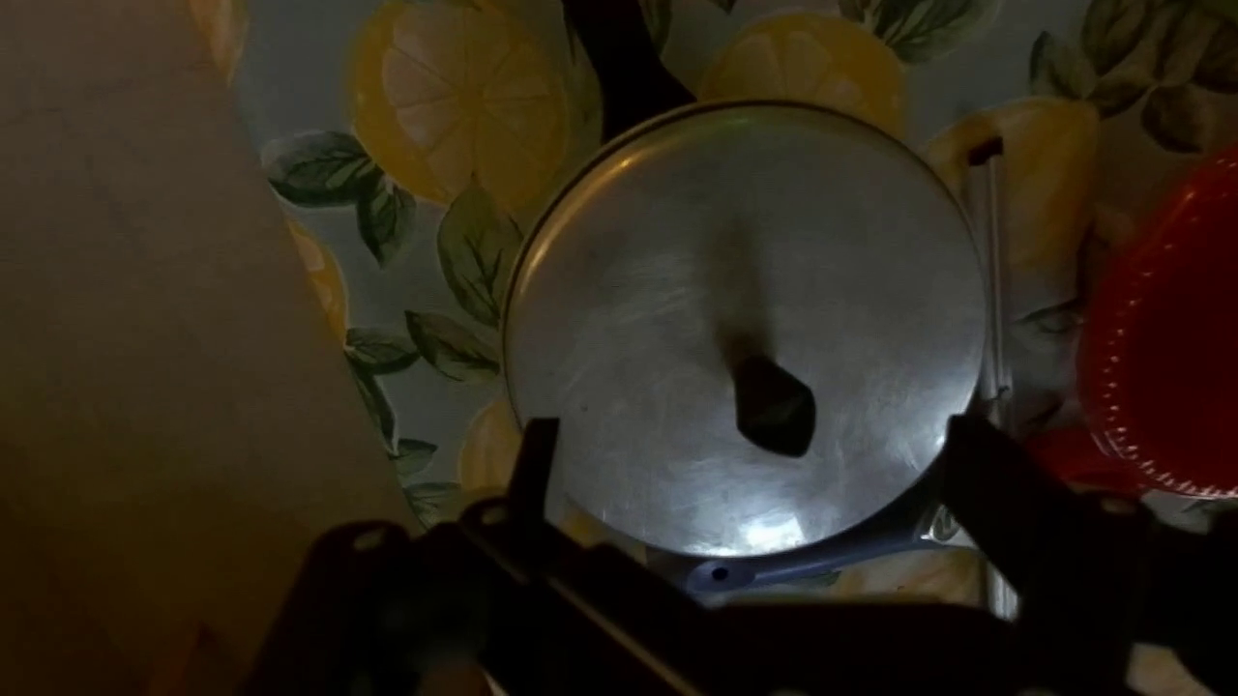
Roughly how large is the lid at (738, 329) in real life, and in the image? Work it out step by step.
Actual span: about 14.9 cm
Opposite edges: (504, 329), (984, 329)
Span in pixels = 984 - 504 = 480 px
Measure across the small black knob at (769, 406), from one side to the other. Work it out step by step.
Actual span: about 2.2 cm
Opposite edges: (736, 406), (815, 406)
Span in pixels = 815 - 736 = 79 px
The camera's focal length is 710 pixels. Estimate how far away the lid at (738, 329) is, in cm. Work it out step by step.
Depth = focal length * actual span / span in pixels = 710 * 14.9 / 480 = 22.0 cm
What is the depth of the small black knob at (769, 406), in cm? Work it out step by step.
Depth = focal length * actual span / span in pixels = 710 * 2.2 / 79 = 19.8 cm
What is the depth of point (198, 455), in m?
1.14
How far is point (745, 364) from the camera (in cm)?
21.8
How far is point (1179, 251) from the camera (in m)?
0.24
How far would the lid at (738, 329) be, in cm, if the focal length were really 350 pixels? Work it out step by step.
Depth = focal length * actual span / span in pixels = 350 * 14.9 / 480 = 10.9 cm
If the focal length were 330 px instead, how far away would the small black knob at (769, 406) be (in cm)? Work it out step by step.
Depth = focal length * actual span / span in pixels = 330 * 2.2 / 79 = 9.2 cm
